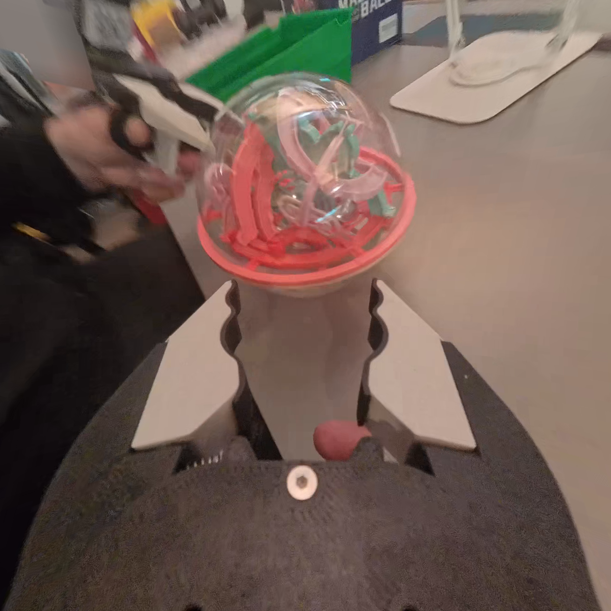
**How far does the dark blue box at [376, 30] lie from the point of view of this shot?**
0.50 m

**How far does pixel [396, 307] lie from the point of view of this shot?**
0.11 m

**How far does the table at [495, 231] lie from the point of view of this shot?**
0.23 m

**How far does the ball at [304, 185] lie from the point of view of this shot?**
0.14 m

**How far does pixel [138, 377] lie from the point of view of this shot?**
0.08 m

**How far does pixel [316, 287] lie from the point of view of this shot?**
0.16 m

